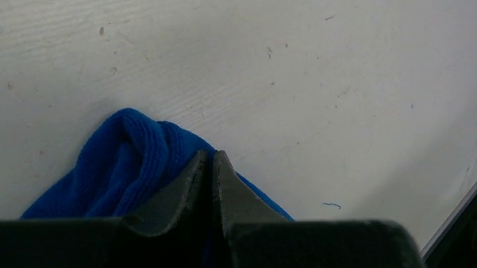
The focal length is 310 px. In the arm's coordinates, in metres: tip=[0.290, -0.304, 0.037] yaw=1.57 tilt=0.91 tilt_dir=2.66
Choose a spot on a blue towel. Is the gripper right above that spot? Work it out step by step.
Blue towel: at (136, 153)
Going straight down, the gripper lands at: (187, 145)
Offset right in the image ~ -0.033 m
Offset up in the image ~ 0.003 m
Image right, in the arm's axes = (cos(yaw), sin(yaw)) = (cos(1.57), sin(1.57)) = (0.001, 1.000)
Image up, in the arm's axes = (-sin(yaw), cos(yaw)) = (-1.000, 0.001)
Move = offset right * image right + offset up * image up = -0.033 * (0.001, 1.000) + 0.003 * (-1.000, 0.001) = (-0.003, -0.033) m
Target = tip + move = (0.290, -0.304) + (-0.003, -0.033) = (0.287, -0.337) m
Distance to move = sqrt((-0.003)**2 + (-0.033)**2) = 0.033 m
Lined up (within 0.02 m)? 0.033 >= 0.02, so no
